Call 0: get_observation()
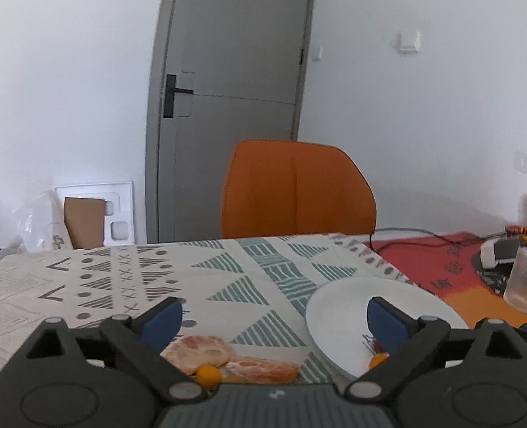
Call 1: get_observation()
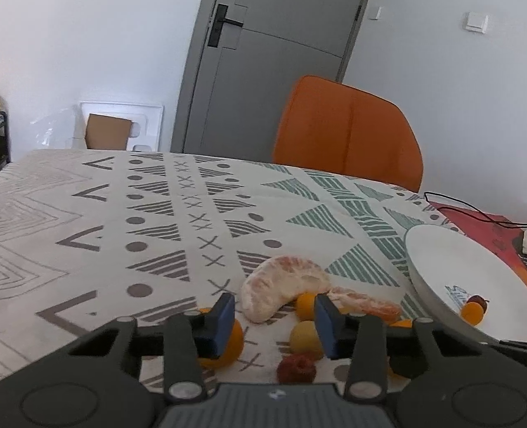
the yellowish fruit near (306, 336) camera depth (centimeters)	18.5
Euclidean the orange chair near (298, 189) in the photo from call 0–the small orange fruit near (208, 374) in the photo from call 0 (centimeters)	68.8
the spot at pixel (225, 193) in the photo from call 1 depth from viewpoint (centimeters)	36.0
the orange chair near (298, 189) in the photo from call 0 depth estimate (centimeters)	88.1
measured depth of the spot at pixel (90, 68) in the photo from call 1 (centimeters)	124.8
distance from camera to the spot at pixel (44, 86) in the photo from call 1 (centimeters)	119.3
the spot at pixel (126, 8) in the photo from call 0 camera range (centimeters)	123.3
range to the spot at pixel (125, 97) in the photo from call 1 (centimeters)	138.8
